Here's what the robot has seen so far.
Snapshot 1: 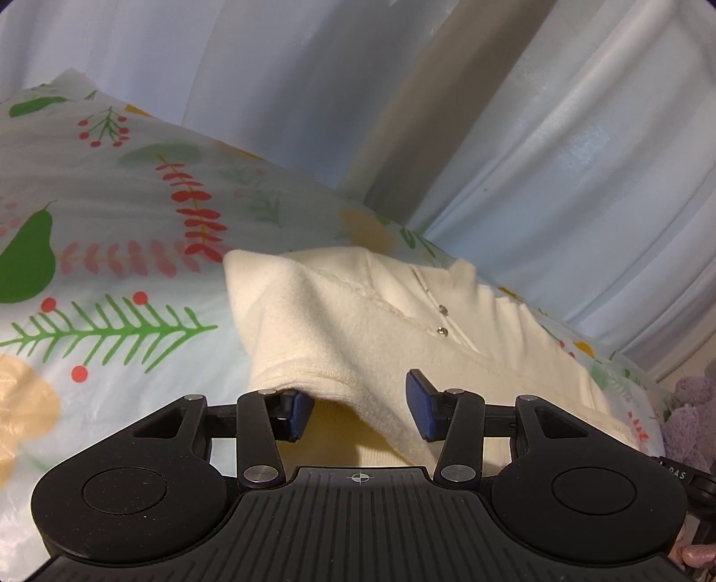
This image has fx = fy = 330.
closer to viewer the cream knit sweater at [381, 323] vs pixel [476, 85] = cream knit sweater at [381, 323]
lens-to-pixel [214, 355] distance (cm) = 17
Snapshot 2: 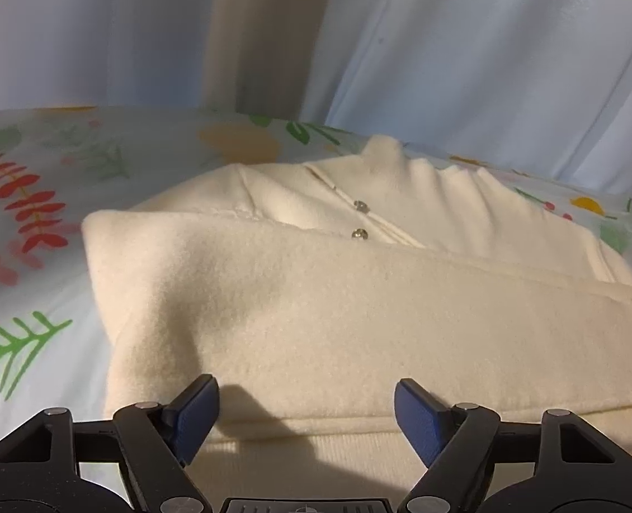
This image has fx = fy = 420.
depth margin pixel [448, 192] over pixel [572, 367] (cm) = 12
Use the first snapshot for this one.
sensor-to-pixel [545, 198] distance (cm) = 38
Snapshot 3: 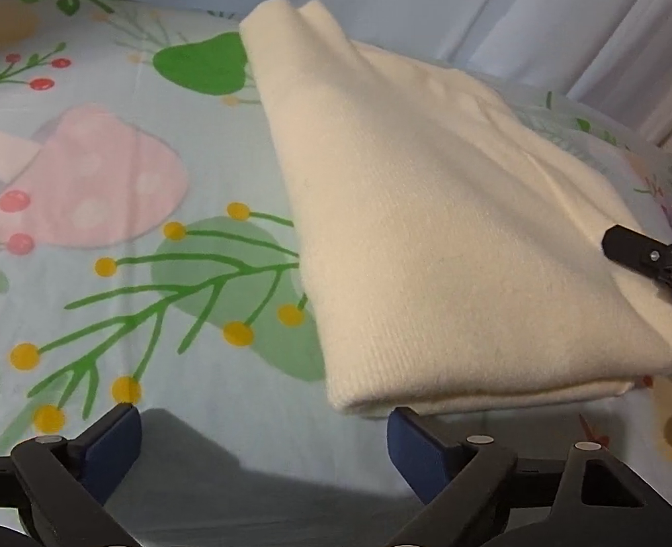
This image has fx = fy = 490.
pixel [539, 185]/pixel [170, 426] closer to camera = pixel [170, 426]
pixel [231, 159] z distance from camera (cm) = 24
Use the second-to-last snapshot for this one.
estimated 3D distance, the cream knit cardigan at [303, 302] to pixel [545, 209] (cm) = 30
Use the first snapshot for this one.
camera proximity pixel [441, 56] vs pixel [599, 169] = pixel [441, 56]
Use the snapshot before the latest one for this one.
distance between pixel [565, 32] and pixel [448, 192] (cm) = 26
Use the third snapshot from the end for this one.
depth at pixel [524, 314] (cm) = 38
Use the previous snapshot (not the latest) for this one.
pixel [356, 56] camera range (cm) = 37
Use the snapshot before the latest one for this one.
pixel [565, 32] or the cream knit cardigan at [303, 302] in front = cream knit cardigan at [303, 302]
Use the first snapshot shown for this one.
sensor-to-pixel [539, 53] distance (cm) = 26
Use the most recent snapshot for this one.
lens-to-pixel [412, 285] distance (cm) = 17
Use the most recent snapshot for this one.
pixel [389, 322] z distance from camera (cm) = 16
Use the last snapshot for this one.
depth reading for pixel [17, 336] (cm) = 14
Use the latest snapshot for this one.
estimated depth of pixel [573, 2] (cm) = 44
